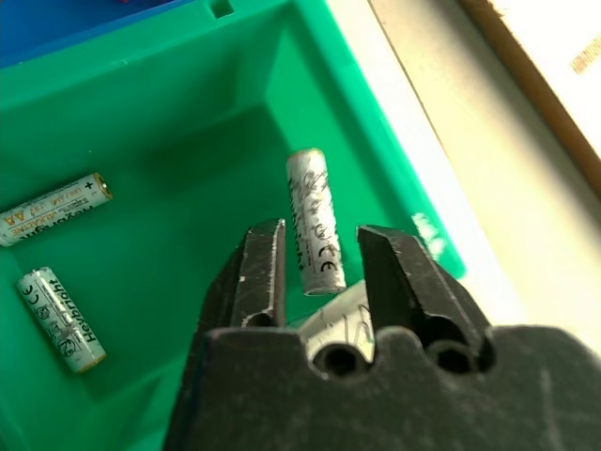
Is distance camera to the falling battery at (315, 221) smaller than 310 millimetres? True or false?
true
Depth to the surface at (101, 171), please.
183 millimetres
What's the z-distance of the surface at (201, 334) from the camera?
67 millimetres
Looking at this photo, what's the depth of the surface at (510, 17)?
203 millimetres
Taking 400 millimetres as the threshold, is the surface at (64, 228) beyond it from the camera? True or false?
false
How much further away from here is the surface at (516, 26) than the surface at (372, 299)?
98 millimetres
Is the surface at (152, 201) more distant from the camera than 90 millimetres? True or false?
true
